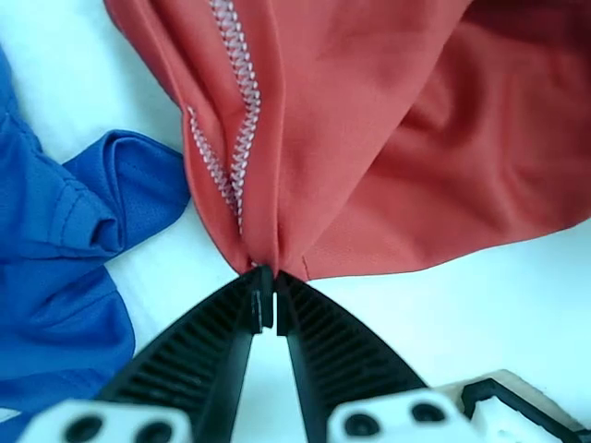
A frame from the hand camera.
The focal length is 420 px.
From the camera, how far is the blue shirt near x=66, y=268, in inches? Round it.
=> About 6 in.
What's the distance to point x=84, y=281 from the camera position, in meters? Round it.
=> About 0.17 m.
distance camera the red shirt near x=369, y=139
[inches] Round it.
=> About 6 in.
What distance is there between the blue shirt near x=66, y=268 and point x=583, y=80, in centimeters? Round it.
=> About 20 cm.
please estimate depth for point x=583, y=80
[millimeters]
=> About 149 mm.
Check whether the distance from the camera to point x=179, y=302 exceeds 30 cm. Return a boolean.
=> False
